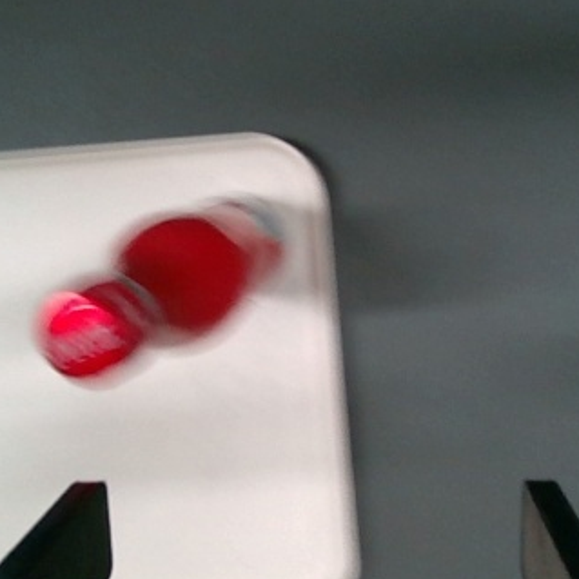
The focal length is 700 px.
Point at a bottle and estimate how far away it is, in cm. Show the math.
Location: (187, 267)
Endpoints: (137, 231), (181, 342)
Apparent span = sqrt((181 - 137)^2 + (342 - 231)^2) = 119 px
Real span ≈ 4.4 cm
Distance from the camera = focal length * real span / apparent span = 700 * 4.4 / 119 = 25.9 cm
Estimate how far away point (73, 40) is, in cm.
35.9
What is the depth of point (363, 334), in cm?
37.4
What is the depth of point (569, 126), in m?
0.353
